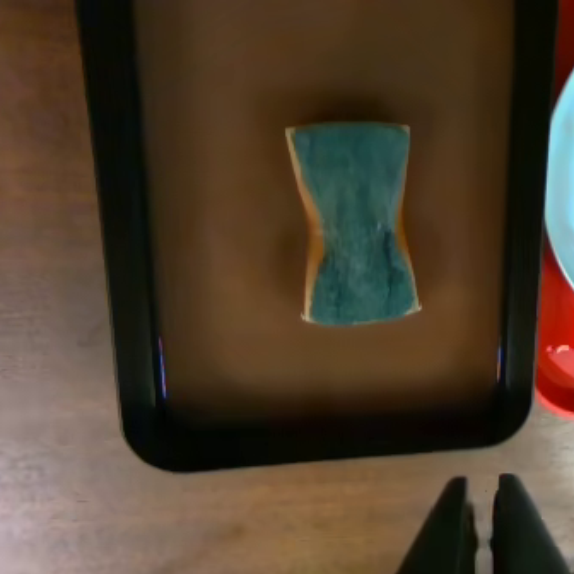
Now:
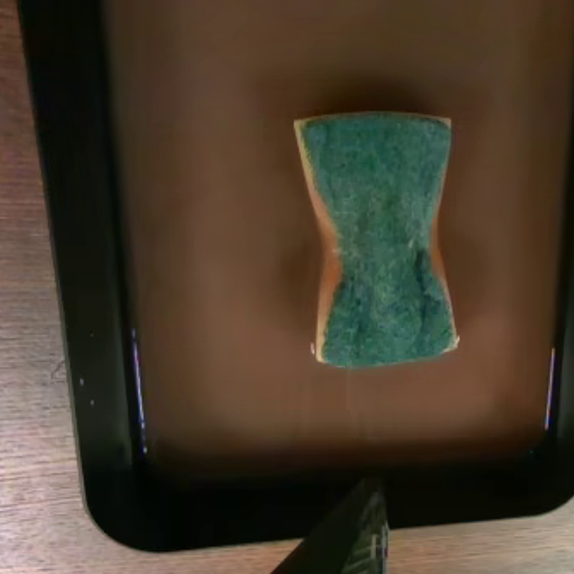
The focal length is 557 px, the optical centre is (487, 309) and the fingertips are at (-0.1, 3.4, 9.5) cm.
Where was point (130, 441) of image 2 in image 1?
[154, 390]
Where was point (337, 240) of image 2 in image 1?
[320, 223]
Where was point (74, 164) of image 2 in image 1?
[115, 164]
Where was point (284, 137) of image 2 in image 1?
[277, 141]
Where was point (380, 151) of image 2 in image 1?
[353, 152]
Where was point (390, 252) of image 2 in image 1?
[362, 233]
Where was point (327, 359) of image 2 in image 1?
[313, 319]
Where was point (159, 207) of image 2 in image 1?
[178, 198]
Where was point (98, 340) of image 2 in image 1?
[131, 304]
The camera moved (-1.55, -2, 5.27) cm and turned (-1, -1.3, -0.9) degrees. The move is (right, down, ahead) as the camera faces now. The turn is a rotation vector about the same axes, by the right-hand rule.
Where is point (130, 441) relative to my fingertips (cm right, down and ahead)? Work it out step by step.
Match in image 1: (154, 390)
Lens distortion: small
With the camera's turn undone = (154, 390) rotated by (1, 1.3, 0.9) degrees = (171, 374)
Disparity in y = 374 − 441 = -67 px
Pixels from centre = 374 − 309 = 65 px
Depth = (focal length × move down − pixels from centre × move ahead) ÷ disparity = (557 × (-2) − 65 × 5.27) ÷ (-67) = (-1114 − 342.55) ÷ (-67) = -1456.55 ÷ (-67) = 21.7 cm
Right of the camera ≈ -14.1 cm
Down from the camera ≈ 5.2 cm
From the fingertips = (right, down, depth) − fingertips = (-14.1, 5.2, 21.7) − (-0.1, 3.4, 9.5) = (-14.0, 1.8, 12.2) cm
Is that point where the fingertips would close? no
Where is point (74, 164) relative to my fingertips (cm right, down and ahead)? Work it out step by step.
Match in image 1: (115, 164)
Lens distortion: small
With the camera's turn undone = (115, 164) rotated by (1, 1.3, 0.9) degrees = (134, 150)
Disparity in x = 134 − 74 = 60 px
Pixels from centre = 134 − 487 = -353 px
Depth = (focal length × move right − pixels from centre × move ahead) ÷ disparity = (557 × (-1.55) − (-353) × 5.27) ÷ 60 = (-863.35 − (-1860.31)) ÷ 60 = 996.96 ÷ 60 = 16.6 cm
Right of the camera ≈ -12.5 cm
Down from the camera ≈ -4.4 cm
From the fingertips = (right, down, depth) − fingertips = (-12.5, -4.4, 16.6) − (-0.1, 3.4, 9.5) = (-12.4, -7.8, 7.1) cm
Is that point where the fingertips would close? no
